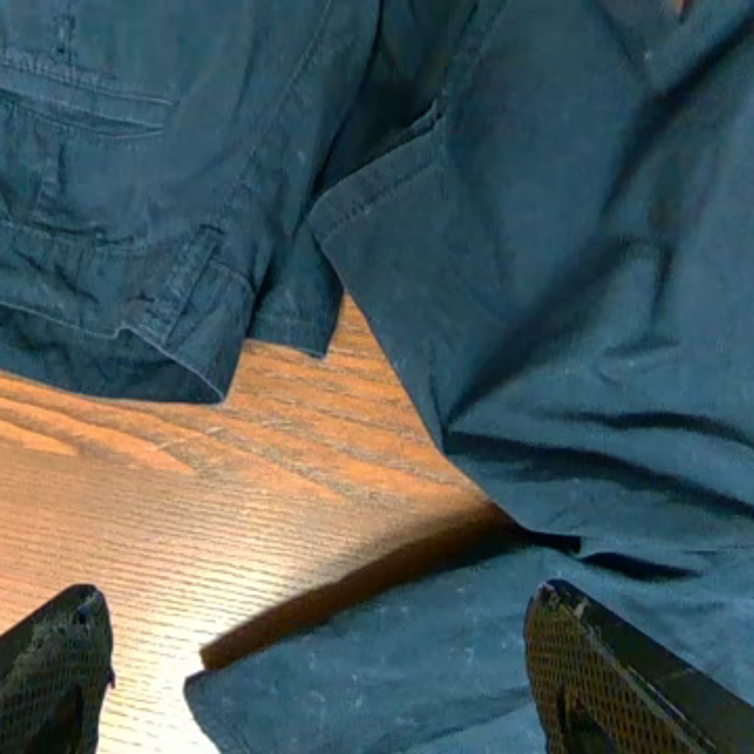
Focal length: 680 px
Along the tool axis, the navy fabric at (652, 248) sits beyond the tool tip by 8.8 in.
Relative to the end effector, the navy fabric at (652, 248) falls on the right.
